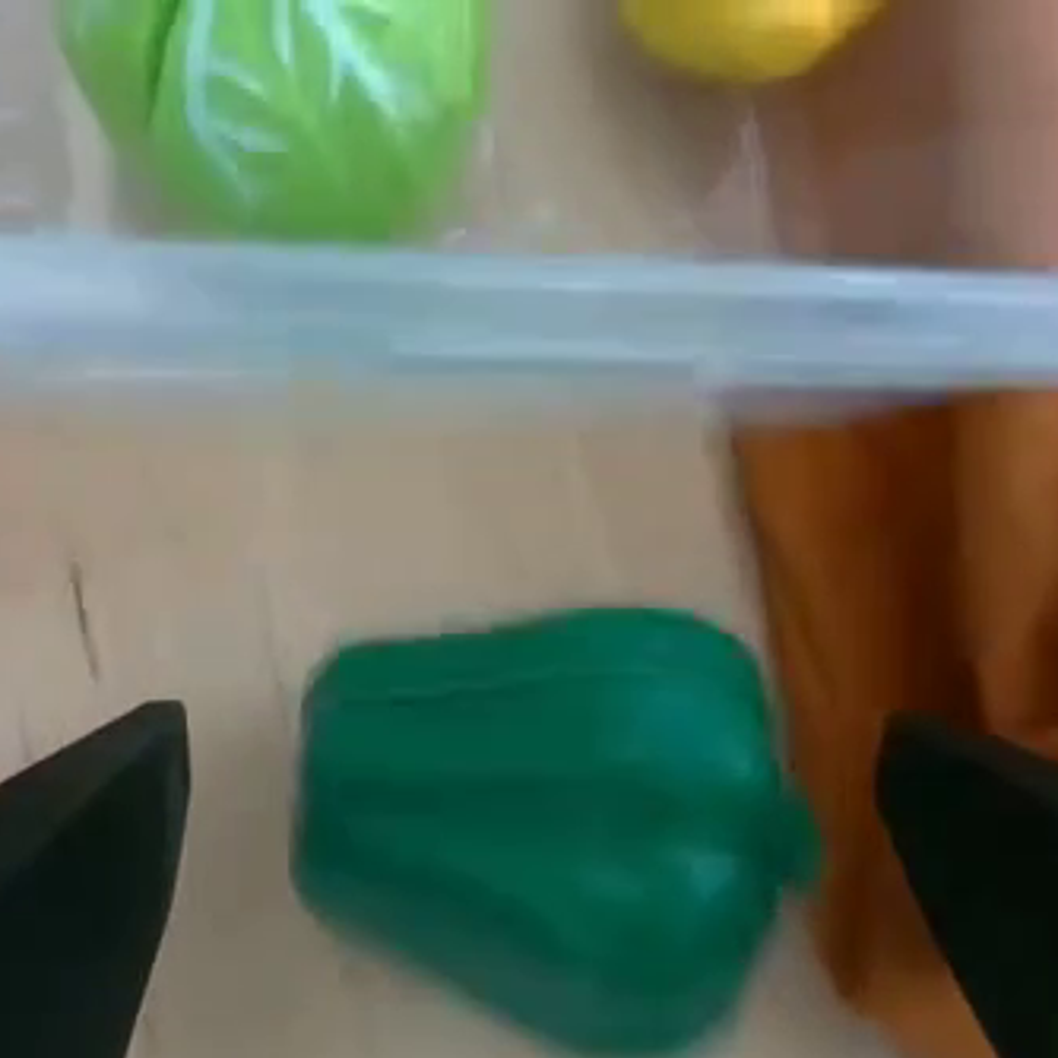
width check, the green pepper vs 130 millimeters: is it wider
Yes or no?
no

